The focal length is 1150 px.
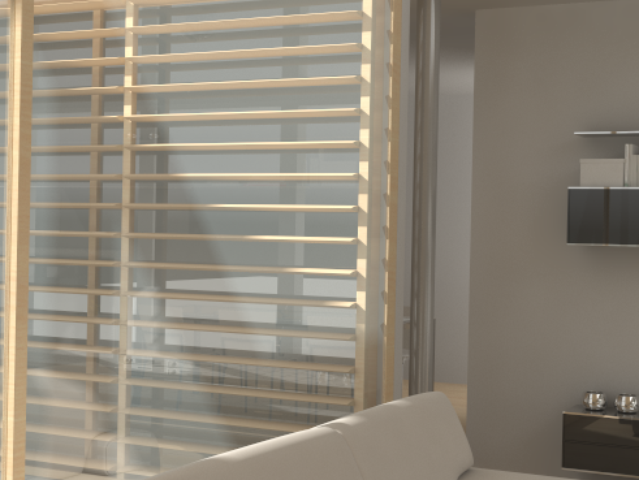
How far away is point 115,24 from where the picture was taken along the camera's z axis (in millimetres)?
3598

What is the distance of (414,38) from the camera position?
25.3 feet

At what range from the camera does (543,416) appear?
6.50 metres

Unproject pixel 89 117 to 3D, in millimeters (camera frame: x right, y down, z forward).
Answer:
(-695, -369, 3494)

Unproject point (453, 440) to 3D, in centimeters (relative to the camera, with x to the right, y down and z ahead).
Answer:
(45, 67, 388)

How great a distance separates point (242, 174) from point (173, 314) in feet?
2.16

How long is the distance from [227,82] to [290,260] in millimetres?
832

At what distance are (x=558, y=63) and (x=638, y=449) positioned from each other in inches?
85.1

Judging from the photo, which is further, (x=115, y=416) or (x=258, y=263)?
(x=258, y=263)

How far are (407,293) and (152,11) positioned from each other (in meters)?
7.44

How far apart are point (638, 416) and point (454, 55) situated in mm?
3368

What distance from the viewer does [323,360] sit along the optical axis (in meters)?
4.93

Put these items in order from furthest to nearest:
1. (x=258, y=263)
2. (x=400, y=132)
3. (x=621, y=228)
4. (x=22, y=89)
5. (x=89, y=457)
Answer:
(x=621, y=228), (x=400, y=132), (x=258, y=263), (x=89, y=457), (x=22, y=89)

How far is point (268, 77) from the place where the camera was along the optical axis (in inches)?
176

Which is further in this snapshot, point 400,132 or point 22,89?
point 400,132

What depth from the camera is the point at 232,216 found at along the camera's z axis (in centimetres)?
425

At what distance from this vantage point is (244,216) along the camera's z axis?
432cm

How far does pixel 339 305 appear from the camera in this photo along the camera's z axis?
16.6ft

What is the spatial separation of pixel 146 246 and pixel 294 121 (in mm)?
1120

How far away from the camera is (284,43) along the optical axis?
15.0ft

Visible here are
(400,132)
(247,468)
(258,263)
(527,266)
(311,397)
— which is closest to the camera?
(247,468)

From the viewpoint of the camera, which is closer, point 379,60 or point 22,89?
point 22,89

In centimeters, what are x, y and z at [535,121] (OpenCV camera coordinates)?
(122, -67, 652)
